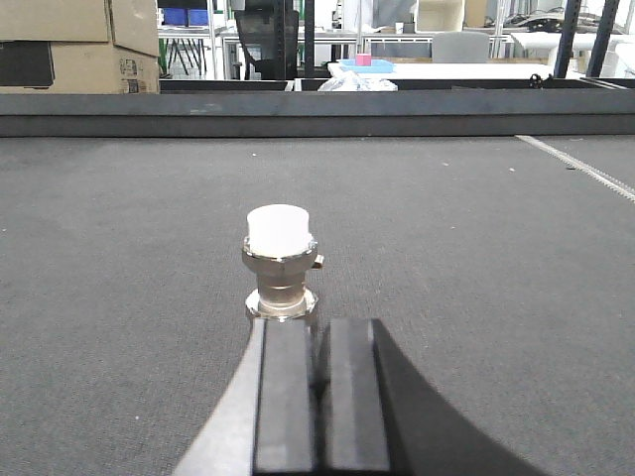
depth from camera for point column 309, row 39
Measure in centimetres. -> 191.4 cm
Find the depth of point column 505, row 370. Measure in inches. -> 12.9 in
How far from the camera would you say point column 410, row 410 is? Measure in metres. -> 0.080 m
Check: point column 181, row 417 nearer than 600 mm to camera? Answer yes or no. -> yes
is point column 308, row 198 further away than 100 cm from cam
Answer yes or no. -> no
